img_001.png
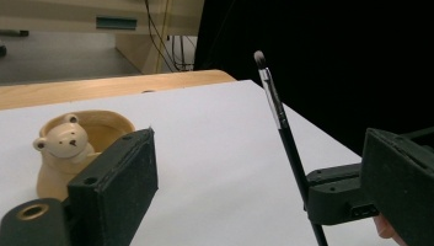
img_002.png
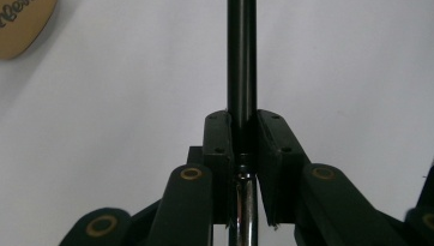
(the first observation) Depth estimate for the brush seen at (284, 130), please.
13.0 centimetres.
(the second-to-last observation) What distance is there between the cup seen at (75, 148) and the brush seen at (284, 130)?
16.0 centimetres.
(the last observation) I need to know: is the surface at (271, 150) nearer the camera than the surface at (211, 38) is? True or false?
True.
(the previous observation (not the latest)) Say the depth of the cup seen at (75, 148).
20.6 centimetres.
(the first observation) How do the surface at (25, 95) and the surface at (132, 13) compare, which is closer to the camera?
The surface at (25, 95).
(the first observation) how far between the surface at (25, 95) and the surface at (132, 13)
121.6 centimetres.
